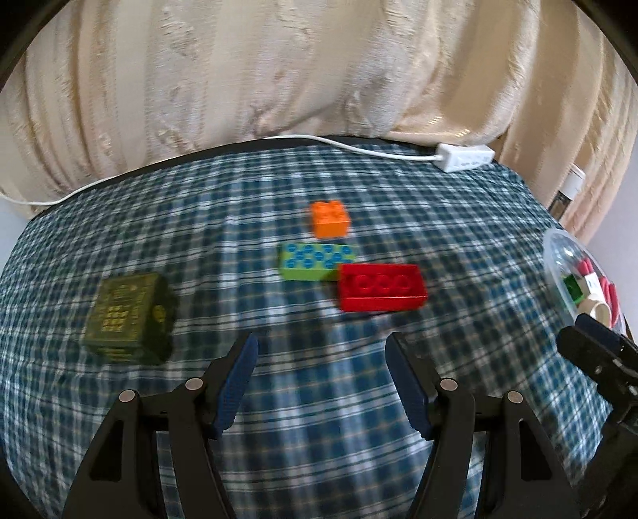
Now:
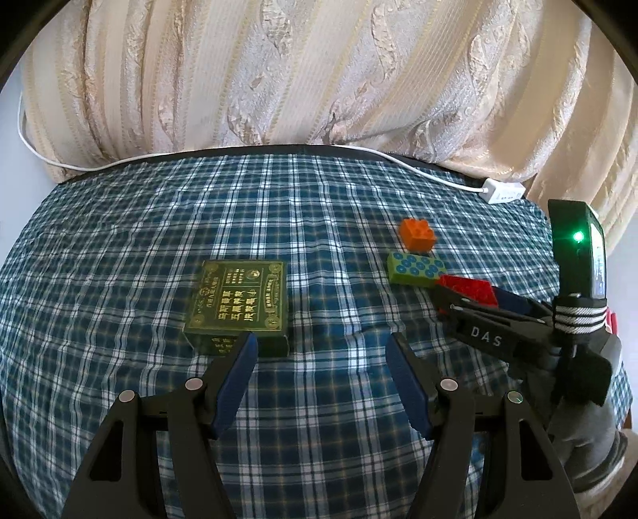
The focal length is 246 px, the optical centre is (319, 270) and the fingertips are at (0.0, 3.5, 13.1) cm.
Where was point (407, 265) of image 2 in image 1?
[300, 257]
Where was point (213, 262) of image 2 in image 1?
[109, 280]
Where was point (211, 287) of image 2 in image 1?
[103, 303]
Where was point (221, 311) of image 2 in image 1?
[104, 324]
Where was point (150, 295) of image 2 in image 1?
[81, 314]
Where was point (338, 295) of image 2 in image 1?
[220, 299]
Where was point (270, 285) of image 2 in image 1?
[142, 297]
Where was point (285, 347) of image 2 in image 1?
[150, 355]
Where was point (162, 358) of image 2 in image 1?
[84, 367]
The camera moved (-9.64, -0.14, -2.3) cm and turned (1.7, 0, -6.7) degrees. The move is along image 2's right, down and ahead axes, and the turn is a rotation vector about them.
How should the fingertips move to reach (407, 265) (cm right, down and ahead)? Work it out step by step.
Match in image 1: (300, 257)
Lens distortion: small
With the camera's turn undone = (300, 257) rotated by (-1.7, 0, 6.7) degrees = (301, 262)
Shift in x = 301 - 407 = -106 px
Pixels from centre = 301 - 319 = -18 px
Depth = (focal length * move right - pixels from centre * move ahead) / shift = (246 * (-9.64) - (-18) * (-2.3)) / (-106) = (-2371.44 - 41.4) / (-106) = -2412.84 / (-106) = 22.8 cm
Right of the camera ~ 8.5 cm
Down from the camera ~ -0.4 cm
From the fingertips = (right, down, depth) - fingertips = (8.5, -0.4, 22.8) - (0.0, 3.5, 13.1) = (8.5, -3.9, 9.7) cm
Between the fingers? no
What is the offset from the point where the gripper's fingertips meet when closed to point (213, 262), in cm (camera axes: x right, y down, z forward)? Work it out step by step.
Match in image 1: (109, 280)
Lens distortion: too large to triangulate
Depth by eye ~ 17.4 cm
Right of the camera ~ -8.1 cm
Down from the camera ~ -0.6 cm
From the fingertips = (right, down, depth) - fingertips = (-8.1, -0.6, 17.4) - (0.0, 3.5, 13.1) = (-8.1, -4.1, 4.3) cm
Between the fingers? no
